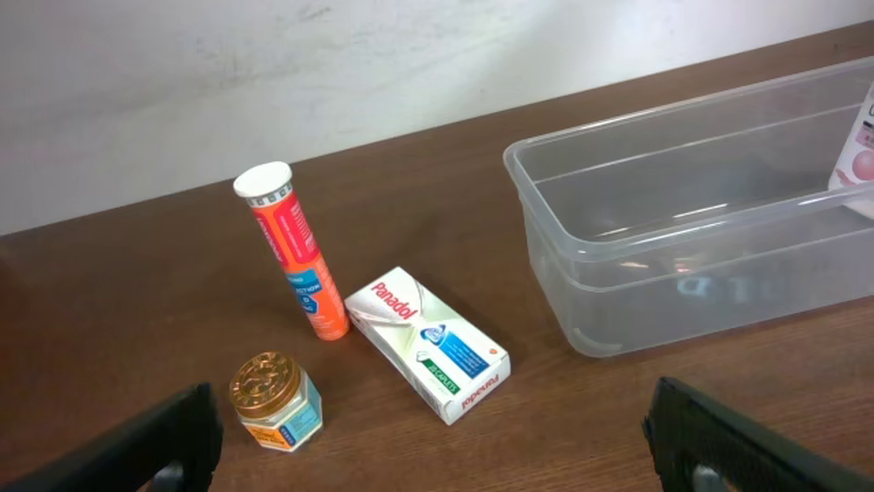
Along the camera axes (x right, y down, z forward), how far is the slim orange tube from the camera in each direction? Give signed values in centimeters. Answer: [-10.1, -3.6, 25.5]
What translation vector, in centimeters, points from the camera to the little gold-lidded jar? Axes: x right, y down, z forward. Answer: [-9.0, 8.1, 24.3]
